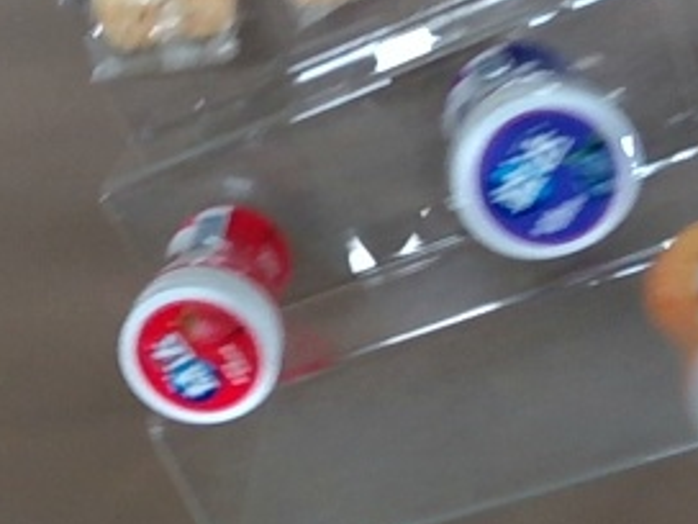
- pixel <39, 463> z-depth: 0.567 meters
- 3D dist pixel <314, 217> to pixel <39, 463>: 0.226 meters
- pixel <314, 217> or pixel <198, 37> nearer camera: pixel <198, 37>
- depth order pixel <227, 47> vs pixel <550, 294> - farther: pixel <550, 294>
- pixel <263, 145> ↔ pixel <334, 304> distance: 0.092 meters
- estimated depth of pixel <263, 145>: 0.483 meters
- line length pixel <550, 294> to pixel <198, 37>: 0.222 meters
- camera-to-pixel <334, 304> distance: 0.515 meters
